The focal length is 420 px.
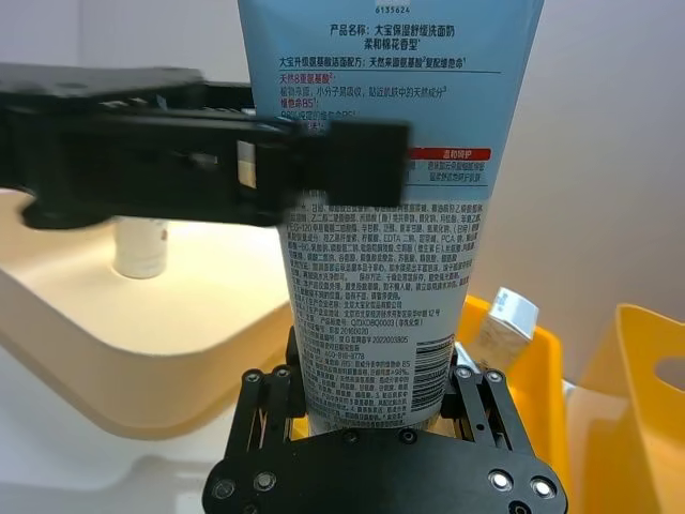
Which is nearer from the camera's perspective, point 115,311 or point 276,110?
point 276,110

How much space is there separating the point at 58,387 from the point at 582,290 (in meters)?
0.466

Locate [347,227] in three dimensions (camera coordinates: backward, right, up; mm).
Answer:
(-105, 1, 7)

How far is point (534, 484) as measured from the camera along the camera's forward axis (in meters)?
0.107

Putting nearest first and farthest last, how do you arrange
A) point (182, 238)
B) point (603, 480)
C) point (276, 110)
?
point (276, 110), point (603, 480), point (182, 238)

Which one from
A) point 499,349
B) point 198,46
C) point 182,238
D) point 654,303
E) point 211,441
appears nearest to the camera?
point 211,441

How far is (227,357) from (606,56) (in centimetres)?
39.6

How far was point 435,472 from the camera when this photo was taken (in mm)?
110

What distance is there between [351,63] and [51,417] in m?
0.303

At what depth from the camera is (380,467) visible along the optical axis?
111 millimetres

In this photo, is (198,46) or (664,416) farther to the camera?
(198,46)

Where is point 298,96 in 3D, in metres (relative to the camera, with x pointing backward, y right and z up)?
(-0.088, -0.010, 0.033)

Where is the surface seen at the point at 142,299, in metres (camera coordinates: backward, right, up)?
(-0.394, -0.190, -0.040)

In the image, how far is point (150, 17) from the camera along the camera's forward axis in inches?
23.29

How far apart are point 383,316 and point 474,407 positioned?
5.0cm

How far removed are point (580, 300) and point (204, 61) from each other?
1.806ft

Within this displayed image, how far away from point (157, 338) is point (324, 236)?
0.993 ft

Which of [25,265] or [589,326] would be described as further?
[589,326]

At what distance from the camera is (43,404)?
0.909 feet

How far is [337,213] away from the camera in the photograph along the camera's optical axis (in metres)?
0.103

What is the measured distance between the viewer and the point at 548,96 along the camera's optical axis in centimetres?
39.0

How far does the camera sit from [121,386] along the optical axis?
0.815 feet

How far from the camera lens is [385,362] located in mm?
125
